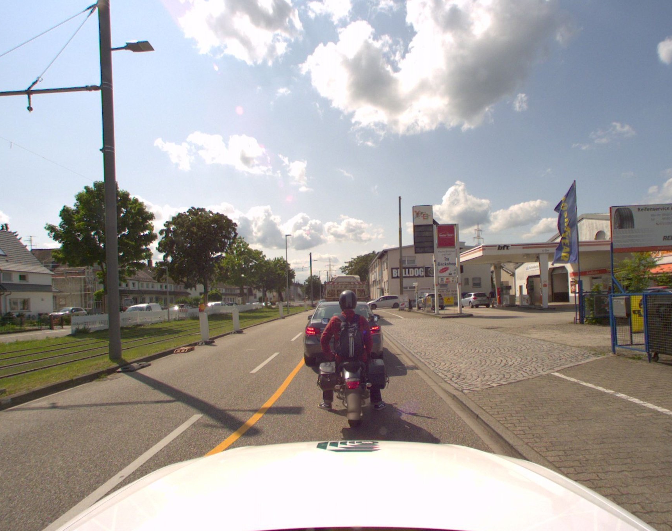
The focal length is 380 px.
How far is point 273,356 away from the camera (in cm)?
1011

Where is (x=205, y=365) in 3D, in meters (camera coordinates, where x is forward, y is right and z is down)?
(9.20, -3.20, 2.45)

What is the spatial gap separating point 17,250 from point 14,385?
45.7 metres

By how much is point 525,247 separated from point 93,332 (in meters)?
30.4

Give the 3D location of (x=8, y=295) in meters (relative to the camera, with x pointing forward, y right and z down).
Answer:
(37.89, -32.35, 3.05)

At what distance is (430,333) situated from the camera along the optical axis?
14531 mm

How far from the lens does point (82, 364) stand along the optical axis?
10.0 meters

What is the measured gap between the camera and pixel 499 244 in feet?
93.0

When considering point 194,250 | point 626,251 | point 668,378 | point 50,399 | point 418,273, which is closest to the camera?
point 668,378

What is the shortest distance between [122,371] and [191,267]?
30.8 meters

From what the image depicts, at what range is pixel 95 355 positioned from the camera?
11831 millimetres

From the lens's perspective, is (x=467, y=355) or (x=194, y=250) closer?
(x=467, y=355)

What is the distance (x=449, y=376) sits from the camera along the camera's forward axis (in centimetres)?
695

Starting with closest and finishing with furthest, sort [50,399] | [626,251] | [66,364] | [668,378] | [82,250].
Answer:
[668,378] < [50,399] < [626,251] < [66,364] < [82,250]

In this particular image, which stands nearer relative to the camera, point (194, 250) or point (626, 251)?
point (626, 251)

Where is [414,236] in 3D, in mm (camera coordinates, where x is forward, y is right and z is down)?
(25684, 5338, -1914)

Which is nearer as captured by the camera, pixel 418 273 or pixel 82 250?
pixel 82 250

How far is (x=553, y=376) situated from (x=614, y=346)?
2.90m

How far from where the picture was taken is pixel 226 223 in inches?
1673

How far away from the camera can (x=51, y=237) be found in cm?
2367

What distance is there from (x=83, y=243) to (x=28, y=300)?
24356 millimetres

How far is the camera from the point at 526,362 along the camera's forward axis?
7.54 metres

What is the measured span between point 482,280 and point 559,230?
44.2 meters
